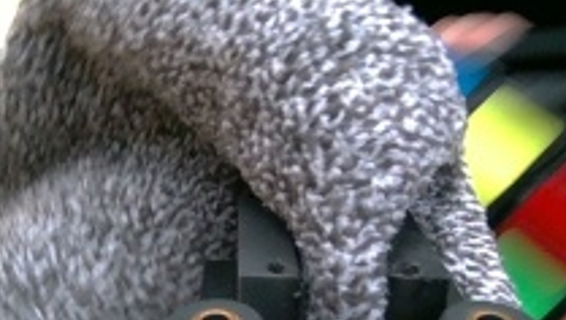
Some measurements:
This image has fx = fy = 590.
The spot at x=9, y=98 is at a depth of 0.125 m.
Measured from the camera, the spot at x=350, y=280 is 0.079 m away.
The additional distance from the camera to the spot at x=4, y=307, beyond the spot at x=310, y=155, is 0.046 m.
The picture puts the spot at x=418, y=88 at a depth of 0.087 m.
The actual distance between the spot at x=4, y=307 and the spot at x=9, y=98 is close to 0.048 m.
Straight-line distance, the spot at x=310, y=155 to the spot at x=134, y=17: 0.040 m.
